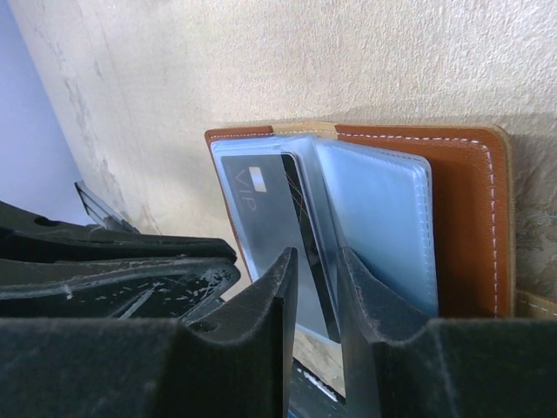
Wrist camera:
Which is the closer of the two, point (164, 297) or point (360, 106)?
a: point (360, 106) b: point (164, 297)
a: point (360, 106)
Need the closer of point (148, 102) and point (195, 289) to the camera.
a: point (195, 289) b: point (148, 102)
a: point (195, 289)
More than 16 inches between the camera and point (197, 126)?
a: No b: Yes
a: No
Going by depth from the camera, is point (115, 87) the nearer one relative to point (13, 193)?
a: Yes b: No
a: Yes
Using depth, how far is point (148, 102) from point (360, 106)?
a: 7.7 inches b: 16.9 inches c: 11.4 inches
a: 7.7 inches
